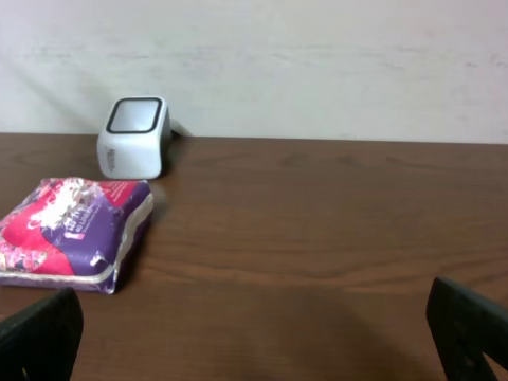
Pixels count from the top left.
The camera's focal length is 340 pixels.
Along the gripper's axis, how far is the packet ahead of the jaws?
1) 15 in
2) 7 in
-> 2
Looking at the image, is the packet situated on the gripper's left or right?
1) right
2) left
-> 2
